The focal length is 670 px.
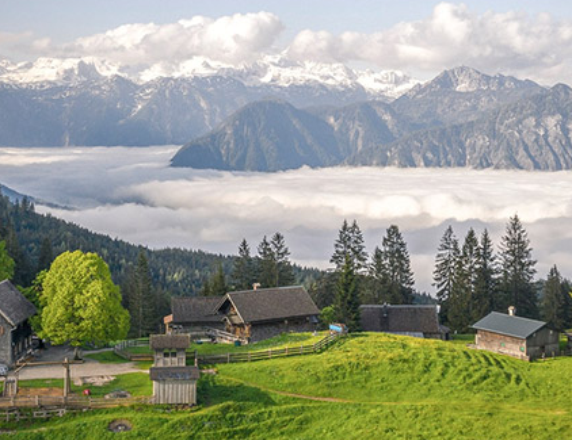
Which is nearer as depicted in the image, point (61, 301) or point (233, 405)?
point (233, 405)

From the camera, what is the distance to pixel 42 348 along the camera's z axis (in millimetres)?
70519

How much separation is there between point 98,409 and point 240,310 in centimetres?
3051

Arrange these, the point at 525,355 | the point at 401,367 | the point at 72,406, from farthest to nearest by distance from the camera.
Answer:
the point at 525,355 > the point at 401,367 > the point at 72,406

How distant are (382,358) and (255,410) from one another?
16.8 meters

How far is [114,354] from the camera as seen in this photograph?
219ft

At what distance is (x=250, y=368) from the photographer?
5831 cm

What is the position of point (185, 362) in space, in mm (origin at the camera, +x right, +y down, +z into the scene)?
(-8515, 12005, 56778)

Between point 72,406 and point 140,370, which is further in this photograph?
point 140,370

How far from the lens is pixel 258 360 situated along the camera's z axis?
61.9 meters

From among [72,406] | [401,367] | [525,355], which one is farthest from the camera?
[525,355]

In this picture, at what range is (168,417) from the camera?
46.5m

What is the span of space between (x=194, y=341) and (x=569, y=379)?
39649 millimetres

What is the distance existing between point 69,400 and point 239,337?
31.5m

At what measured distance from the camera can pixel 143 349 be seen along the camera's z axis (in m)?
69.0

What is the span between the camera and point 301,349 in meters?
64.5

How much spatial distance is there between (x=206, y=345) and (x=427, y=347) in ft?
75.9

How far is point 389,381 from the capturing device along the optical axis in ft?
185

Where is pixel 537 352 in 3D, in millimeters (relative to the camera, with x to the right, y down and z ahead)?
(26539, 14025, 71035)

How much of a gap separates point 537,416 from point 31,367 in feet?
141

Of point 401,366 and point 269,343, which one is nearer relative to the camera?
point 401,366

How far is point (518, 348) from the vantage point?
233 feet

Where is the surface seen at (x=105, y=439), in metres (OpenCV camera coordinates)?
(-11.77, 14.29, 43.97)
